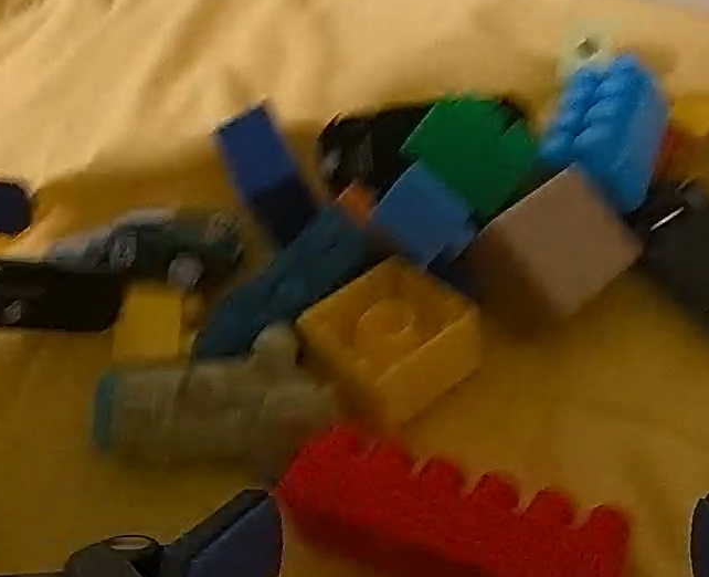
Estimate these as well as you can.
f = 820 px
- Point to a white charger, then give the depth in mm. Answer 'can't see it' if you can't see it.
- can't see it
- Which object lies further away from the lens, point <208, 107> or point <611, 566>?
- Point <208, 107>
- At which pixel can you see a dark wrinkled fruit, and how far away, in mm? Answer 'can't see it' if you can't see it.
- can't see it
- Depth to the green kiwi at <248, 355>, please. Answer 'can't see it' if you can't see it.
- can't see it
- Estimate the camera's range to the red brick at <455, 533>. Answer 'can't see it' if you can't see it.
- 155 mm
- How far is point <260, 379> from me, looking through this camera?
- 189 mm
